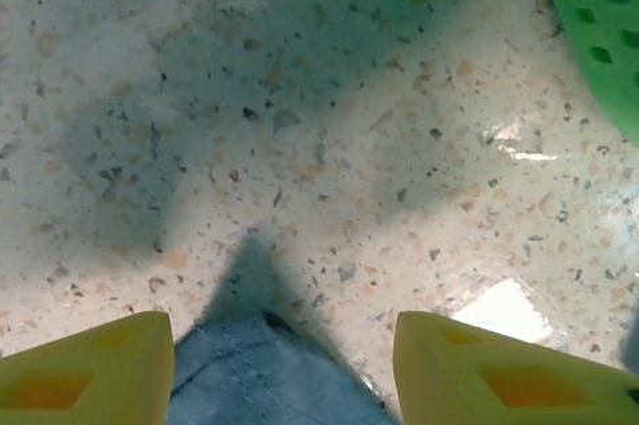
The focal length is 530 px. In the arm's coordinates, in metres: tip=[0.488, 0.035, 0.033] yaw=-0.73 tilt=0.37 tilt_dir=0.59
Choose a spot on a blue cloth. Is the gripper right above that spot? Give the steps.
Blue cloth: pixel (257, 396)
Spot straight below the gripper: (274, 296)
Offset right in the picture ≈ -0.004 m
Offset up in the picture ≈ -0.022 m
Picture right, in the arm's axes = (cos(yaw), sin(yaw)) = (cos(-0.73), sin(-0.73)) = (0.745, -0.667)
Picture up, in the arm's axes = (-sin(yaw), cos(yaw)) = (0.667, 0.745)
Move = offset right × picture right + offset up × picture up = -0.004 × (0.745, -0.667) + (-0.022) × (0.667, 0.745) = (-0.018, -0.014) m
New position = tip + move = (0.488, 0.035) + (-0.018, -0.014) = (0.470, 0.021) m
Distance to move = √((-0.018)² + (-0.014)²) = 0.023 m
Lined up (within 0.02 m)? 0.023 ≥ 0.02, so no
